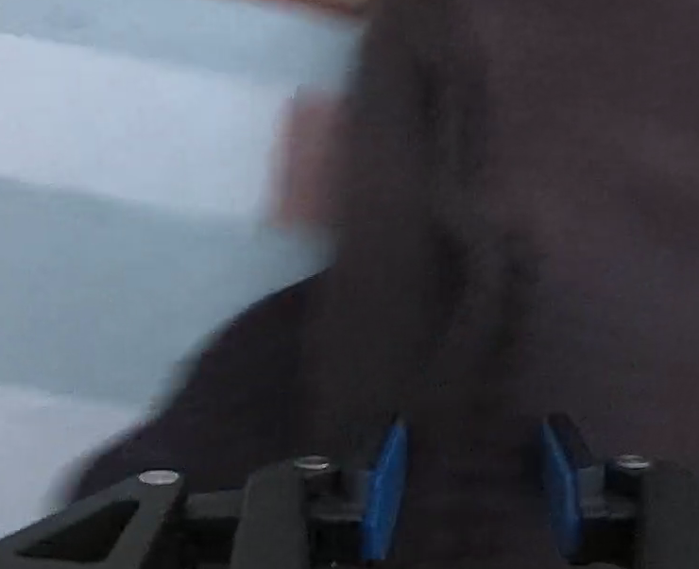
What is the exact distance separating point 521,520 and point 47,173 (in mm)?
147

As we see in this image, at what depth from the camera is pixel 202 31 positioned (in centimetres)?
20.2

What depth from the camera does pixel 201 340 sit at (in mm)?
178

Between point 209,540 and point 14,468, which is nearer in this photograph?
point 209,540

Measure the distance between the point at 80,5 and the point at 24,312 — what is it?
0.09 meters

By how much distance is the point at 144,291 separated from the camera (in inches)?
7.04

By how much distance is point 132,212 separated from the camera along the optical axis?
0.600ft

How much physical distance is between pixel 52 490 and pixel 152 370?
4.0 cm

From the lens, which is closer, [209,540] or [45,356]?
[209,540]

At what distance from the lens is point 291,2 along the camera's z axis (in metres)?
0.21

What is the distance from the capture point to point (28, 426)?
0.16m

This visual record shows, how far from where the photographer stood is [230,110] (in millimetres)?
199

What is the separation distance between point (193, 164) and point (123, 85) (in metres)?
0.03

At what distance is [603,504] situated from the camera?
100mm

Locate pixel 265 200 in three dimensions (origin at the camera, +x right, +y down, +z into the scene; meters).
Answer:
(-0.023, -0.023, 0.194)

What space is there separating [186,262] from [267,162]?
3.7cm

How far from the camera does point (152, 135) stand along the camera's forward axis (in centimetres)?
18.9

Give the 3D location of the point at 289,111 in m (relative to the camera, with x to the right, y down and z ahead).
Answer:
(-0.018, -0.051, 0.203)

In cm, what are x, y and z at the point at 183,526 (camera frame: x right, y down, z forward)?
(-2.4, 3.4, 9.5)

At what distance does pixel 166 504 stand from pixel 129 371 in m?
0.09

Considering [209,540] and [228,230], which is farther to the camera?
[228,230]
